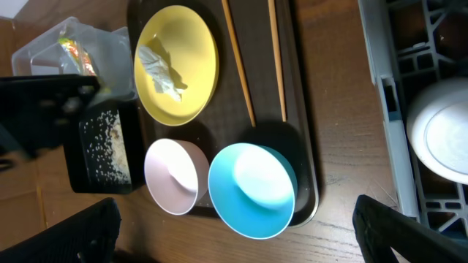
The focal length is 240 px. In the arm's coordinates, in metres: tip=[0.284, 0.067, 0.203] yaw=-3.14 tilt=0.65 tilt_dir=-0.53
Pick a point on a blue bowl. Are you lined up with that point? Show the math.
Blue bowl: at (252, 183)
Spot straight below the gripper: (334, 144)
Offset right in the picture ~ -0.104 m
Offset up in the picture ~ -0.065 m
Picture right, in the arm's axes = (cos(yaw), sin(yaw)) = (cos(-3.14), sin(-3.14)) = (-1.000, -0.002)
Picture up, in the arm's axes = (-sin(yaw), cos(yaw)) = (0.002, -1.000)
Move = offset right * picture right + offset up * picture up = -0.104 * (-1.000, -0.002) + (-0.065) * (0.002, -1.000) = (0.104, 0.065) m
Goal = tip + move = (0.284, 0.067) + (0.104, 0.065) = (0.388, 0.132) m
Length of the move = sqrt(0.104**2 + 0.065**2) = 0.123 m
Lined up (within 0.02 m)? 0.123 >= 0.02, so no
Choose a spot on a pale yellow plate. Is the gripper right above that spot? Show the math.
Pale yellow plate: at (176, 36)
Spot straight below the gripper: (334, 144)
Offset right in the picture ~ -0.243 m
Offset up in the picture ~ 0.152 m
Picture right, in the arm's axes = (cos(yaw), sin(yaw)) = (cos(-3.14), sin(-3.14)) = (-1.000, -0.002)
Picture up, in the arm's axes = (-sin(yaw), cos(yaw)) = (0.002, -1.000)
Move = offset right * picture right + offset up * picture up = -0.243 * (-1.000, -0.002) + 0.152 * (0.002, -1.000) = (0.243, -0.152) m
Goal = tip + move = (0.284, 0.067) + (0.243, -0.152) = (0.527, -0.085) m
Length of the move = sqrt(0.243**2 + (-0.152)**2) = 0.287 m
Lined up (within 0.02 m)? 0.287 >= 0.02, so no
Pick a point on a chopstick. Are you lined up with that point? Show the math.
Chopstick: at (231, 30)
Spot straight below the gripper: (334, 144)
Offset right in the picture ~ -0.138 m
Offset up in the picture ~ 0.145 m
Picture right, in the arm's axes = (cos(yaw), sin(yaw)) = (cos(-3.14), sin(-3.14)) = (-1.000, -0.002)
Picture up, in the arm's axes = (-sin(yaw), cos(yaw)) = (0.002, -1.000)
Move = offset right * picture right + offset up * picture up = -0.138 * (-1.000, -0.002) + 0.145 * (0.002, -1.000) = (0.138, -0.145) m
Goal = tip + move = (0.284, 0.067) + (0.138, -0.145) = (0.422, -0.078) m
Length of the move = sqrt(0.138**2 + (-0.145)**2) = 0.200 m
Lined up (within 0.02 m)? 0.200 >= 0.02, so no
